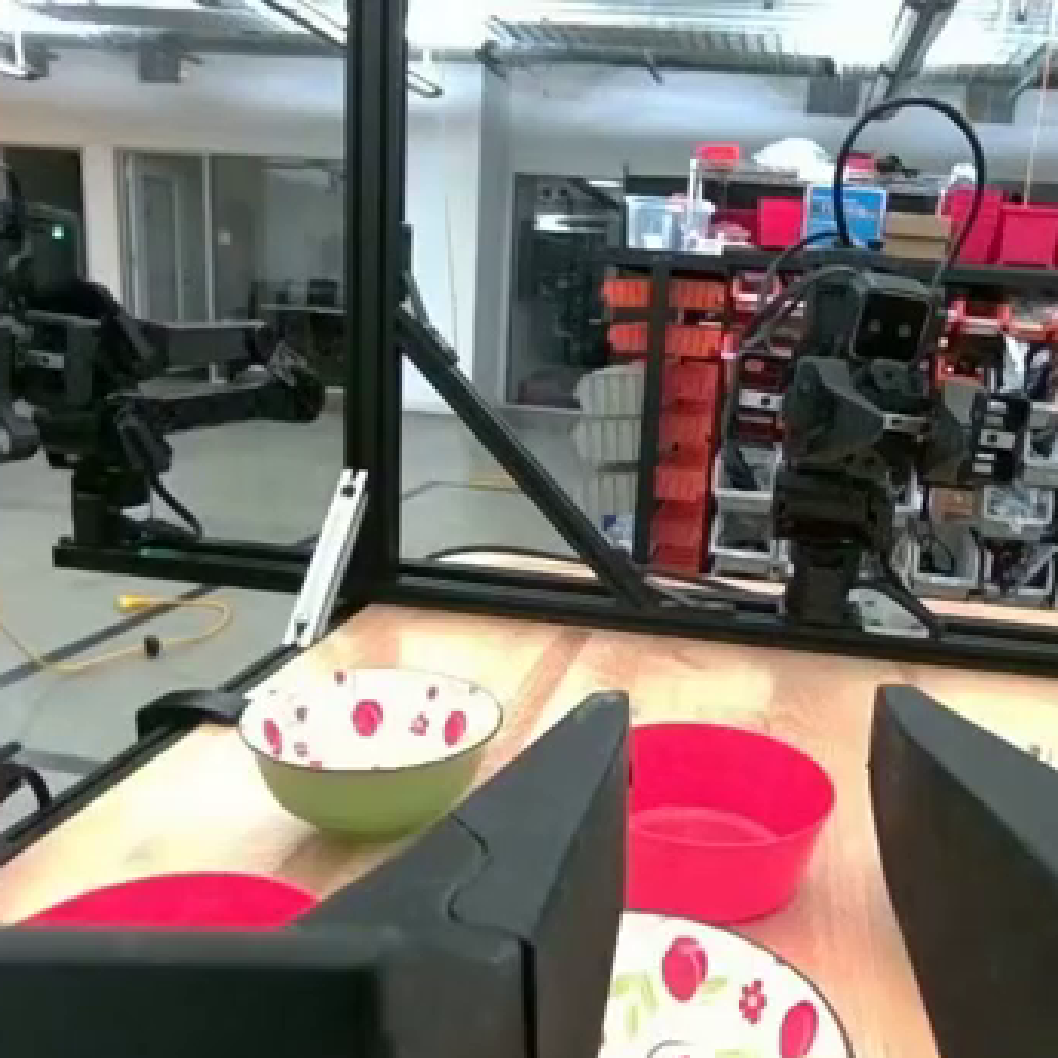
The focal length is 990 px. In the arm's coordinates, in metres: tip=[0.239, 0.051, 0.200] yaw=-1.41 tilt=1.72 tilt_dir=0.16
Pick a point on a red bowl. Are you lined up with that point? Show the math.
Red bowl: at (719, 814)
Going straight down, the gripper lands: below the picture
Offset right in the picture ≈ 0.036 m
Offset up in the picture ≈ 0.357 m
Picture right, in the arm's axes = (cos(yaw), sin(yaw)) = (cos(-1.41), sin(-1.41)) = (0.160, -0.987)
Picture up, in the arm's axes = (-sin(yaw), cos(yaw)) = (0.987, 0.160)
Move = offset right × picture right + offset up × picture up = 0.036 × (0.160, -0.987) + 0.357 × (0.987, 0.160) = (0.358, 0.022) m
Target = tip + move = (0.239, 0.051) + (0.358, 0.022) = (0.597, 0.073) m
Distance to move = √(0.358² + 0.022²) = 0.359 m
Lined up (within 0.02 m)? 0.359 ≥ 0.02, so no
